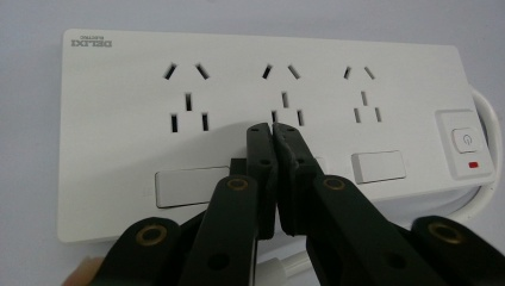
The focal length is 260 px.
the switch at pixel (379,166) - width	0.5 inches
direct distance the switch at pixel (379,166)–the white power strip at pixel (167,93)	4.0 inches
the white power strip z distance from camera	4.2 inches
